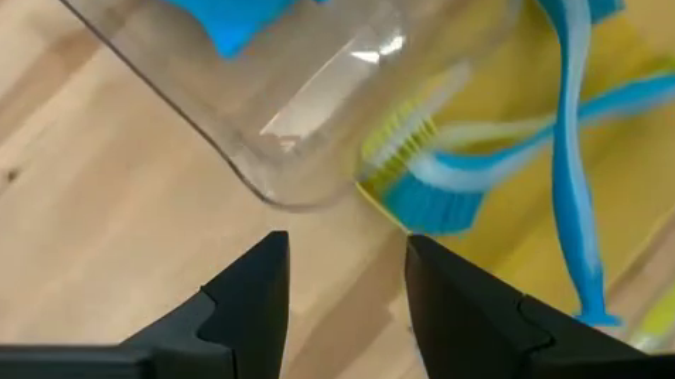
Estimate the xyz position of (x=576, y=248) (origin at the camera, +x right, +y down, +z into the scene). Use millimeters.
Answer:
(143, 35, 282)

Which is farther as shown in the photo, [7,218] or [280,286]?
[7,218]

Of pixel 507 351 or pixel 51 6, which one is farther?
pixel 51 6

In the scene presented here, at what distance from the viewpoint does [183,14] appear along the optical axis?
0.29 meters

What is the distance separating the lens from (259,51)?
0.30 metres

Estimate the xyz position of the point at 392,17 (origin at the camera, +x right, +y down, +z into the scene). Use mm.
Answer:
(38, -120, 318)

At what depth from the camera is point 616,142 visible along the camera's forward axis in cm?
37.0

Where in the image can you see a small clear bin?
(326,132)

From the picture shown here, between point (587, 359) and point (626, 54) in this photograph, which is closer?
point (587, 359)

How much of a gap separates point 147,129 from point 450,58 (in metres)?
0.22

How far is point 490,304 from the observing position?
73 mm

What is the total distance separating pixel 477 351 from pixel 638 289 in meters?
0.40

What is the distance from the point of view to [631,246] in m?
0.39

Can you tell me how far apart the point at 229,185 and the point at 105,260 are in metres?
0.10

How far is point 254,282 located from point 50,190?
0.896ft

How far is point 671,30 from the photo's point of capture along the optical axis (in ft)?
1.13

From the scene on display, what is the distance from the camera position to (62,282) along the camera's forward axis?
297 millimetres

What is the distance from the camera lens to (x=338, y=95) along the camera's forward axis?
318 mm
